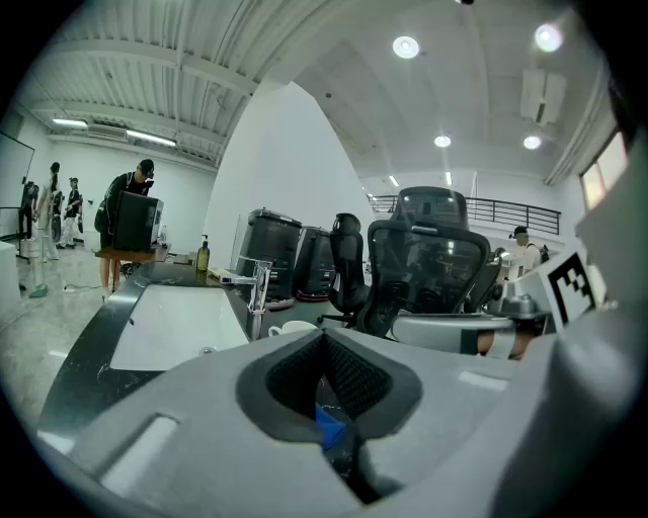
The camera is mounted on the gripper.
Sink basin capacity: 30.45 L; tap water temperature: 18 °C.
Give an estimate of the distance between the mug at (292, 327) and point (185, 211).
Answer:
4.62 m
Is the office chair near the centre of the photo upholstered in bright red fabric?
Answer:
No, it is black mesh.
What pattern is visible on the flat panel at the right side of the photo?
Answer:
It bears a black and white pattern of square blocks, resembling a printed marker.
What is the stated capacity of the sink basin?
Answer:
The stated capacity of the sink basin is 30.45 L.
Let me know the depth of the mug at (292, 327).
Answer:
0.30 m
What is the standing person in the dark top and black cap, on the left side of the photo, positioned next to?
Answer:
A large black box-shaped object.
